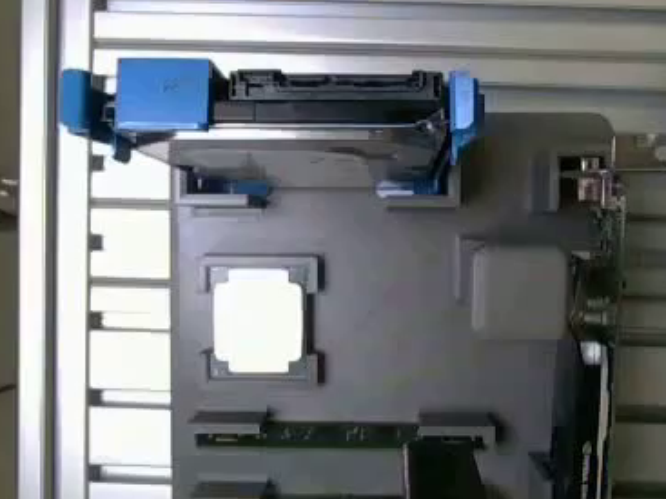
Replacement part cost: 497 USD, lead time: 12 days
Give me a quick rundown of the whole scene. A grey tray with raised holders sits on slatted metal rails, seen from above. A dark part with blue ends stands upright near the top, with a bright square chip-like part below it on the left. Lower down there's a green strip held at both ends, and a pale block and some dark hardware sit on the right.
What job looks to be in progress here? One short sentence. Computer parts look to be laid out in a holder for robotic assembly or disassembly.
How much distance separates the camera from the spot at pixel 380,129? (Unit: centimeters) Number only. 20.3
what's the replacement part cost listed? 497 USD
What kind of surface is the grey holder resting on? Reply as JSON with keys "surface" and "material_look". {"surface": "slatted bench or frame", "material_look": "silvery metal"}
